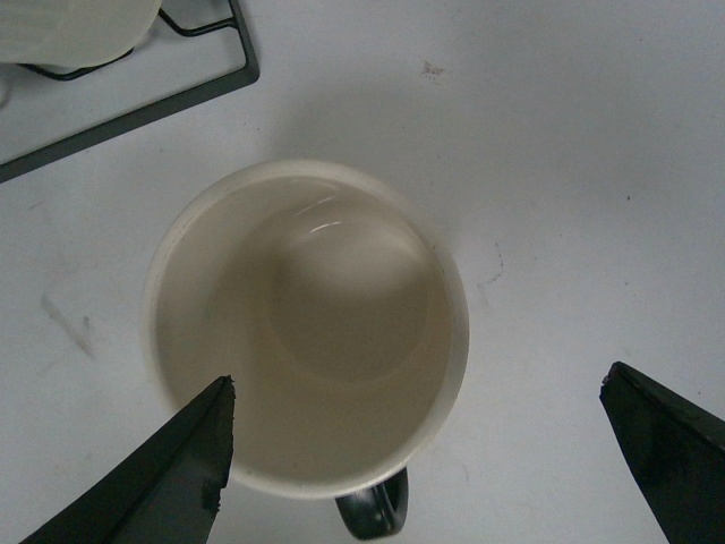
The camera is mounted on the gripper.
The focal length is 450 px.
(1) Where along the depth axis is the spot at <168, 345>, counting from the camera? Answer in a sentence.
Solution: The range from the camera to the spot at <168, 345> is 13.6 centimetres.
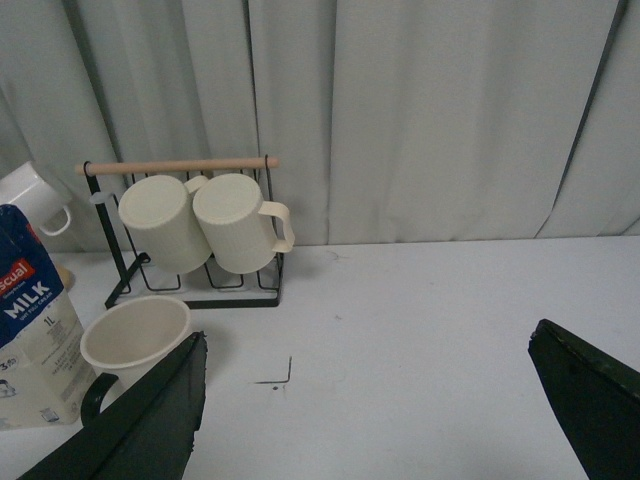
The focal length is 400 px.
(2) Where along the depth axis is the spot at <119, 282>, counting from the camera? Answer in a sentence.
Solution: The range from the camera to the spot at <119, 282> is 55.6 centimetres.
